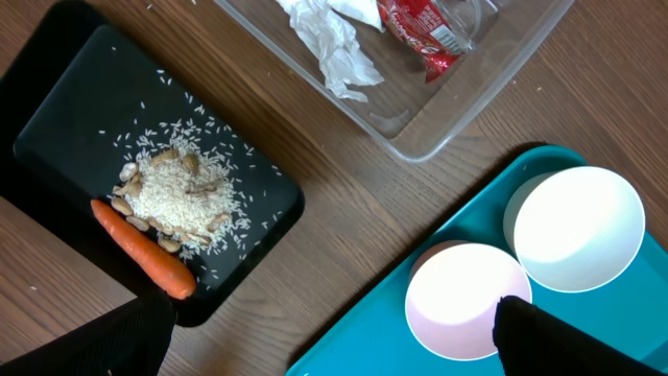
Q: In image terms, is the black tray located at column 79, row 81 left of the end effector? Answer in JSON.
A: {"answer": true}
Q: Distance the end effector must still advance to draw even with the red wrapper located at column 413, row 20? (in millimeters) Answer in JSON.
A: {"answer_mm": 256}
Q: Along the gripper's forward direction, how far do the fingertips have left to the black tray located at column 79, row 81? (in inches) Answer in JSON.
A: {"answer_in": 10.2}
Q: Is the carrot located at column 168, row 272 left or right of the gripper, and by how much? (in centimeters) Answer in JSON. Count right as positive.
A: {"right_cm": -16.3}
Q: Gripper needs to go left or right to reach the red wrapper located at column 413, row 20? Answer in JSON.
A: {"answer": "right"}
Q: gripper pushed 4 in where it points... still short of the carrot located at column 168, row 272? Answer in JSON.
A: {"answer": true}
